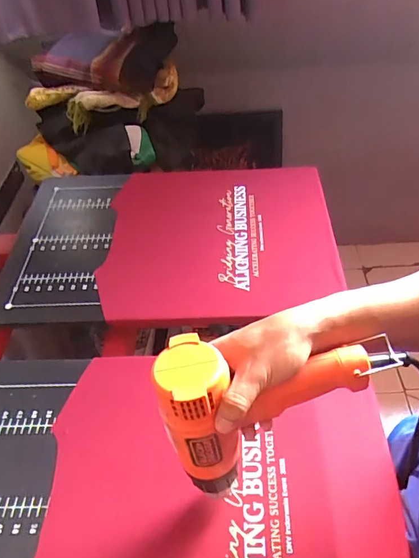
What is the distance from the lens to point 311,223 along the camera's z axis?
2.641ft

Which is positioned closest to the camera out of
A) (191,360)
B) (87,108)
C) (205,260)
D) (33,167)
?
(191,360)

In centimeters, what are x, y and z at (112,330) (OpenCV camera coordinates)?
(-16.1, 8.6, 70.5)

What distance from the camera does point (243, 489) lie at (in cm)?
49.0

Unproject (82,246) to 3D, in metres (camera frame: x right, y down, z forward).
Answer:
(-0.240, -0.061, 0.808)

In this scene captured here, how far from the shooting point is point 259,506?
0.48 m

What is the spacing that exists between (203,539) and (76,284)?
456 mm

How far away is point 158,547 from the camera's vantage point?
0.46 metres

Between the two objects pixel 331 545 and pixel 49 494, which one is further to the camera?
pixel 49 494

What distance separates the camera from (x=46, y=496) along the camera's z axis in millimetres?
507

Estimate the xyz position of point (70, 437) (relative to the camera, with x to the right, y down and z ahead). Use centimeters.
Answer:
(-18.0, 20.7, 55.0)

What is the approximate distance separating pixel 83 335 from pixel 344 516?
1.535 feet

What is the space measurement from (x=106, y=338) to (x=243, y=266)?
0.870 feet

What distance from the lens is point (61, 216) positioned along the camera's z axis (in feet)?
2.92

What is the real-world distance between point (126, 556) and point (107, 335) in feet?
1.11

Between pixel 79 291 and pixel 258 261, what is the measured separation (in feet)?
1.03

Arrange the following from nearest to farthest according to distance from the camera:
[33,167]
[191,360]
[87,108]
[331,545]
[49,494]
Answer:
1. [191,360]
2. [331,545]
3. [49,494]
4. [87,108]
5. [33,167]

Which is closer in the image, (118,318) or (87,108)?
(118,318)

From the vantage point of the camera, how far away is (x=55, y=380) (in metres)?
0.62

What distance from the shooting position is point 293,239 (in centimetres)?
79.0

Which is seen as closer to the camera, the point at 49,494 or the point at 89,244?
the point at 49,494

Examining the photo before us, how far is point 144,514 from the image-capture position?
1.575 ft

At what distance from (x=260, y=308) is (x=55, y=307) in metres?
0.34
